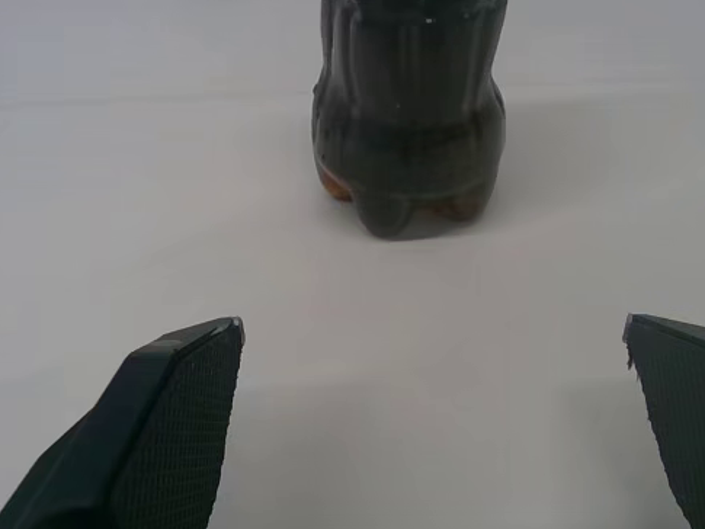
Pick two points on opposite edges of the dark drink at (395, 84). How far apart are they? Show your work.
True size ≈ 5.3 cm
Opposite edges: (316, 83), (496, 86)
Size in pixels = √((496 - 316)² + (86 - 83)²) = 180 px
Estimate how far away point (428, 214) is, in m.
0.19
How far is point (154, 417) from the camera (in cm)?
6.6
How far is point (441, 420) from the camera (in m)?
0.13
